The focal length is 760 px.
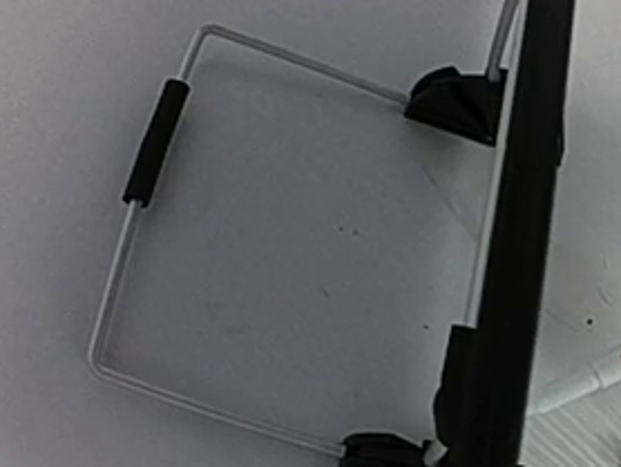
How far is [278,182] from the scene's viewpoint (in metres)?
0.312

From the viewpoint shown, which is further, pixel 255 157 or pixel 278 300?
pixel 255 157

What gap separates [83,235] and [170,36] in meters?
0.099

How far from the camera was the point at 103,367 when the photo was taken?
0.269 m

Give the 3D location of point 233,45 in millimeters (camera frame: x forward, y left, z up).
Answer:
(334, 36, 83)

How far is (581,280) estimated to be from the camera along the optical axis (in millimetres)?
323

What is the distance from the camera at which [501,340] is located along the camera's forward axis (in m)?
0.069

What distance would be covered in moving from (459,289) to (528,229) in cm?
24.2

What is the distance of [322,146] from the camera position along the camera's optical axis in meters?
0.323

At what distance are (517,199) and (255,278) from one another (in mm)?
226

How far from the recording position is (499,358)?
0.069 metres

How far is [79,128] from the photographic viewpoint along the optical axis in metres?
0.304

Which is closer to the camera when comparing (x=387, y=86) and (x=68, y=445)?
(x=68, y=445)

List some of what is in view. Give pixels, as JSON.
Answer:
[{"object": "wire stand", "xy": [177, 251]}]

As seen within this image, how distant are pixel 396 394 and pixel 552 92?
0.728 ft

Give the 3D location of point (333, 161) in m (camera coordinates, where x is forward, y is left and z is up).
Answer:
(0.321, -0.010, 0.030)

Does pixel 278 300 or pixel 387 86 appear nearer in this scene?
pixel 278 300

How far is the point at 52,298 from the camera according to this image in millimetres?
275
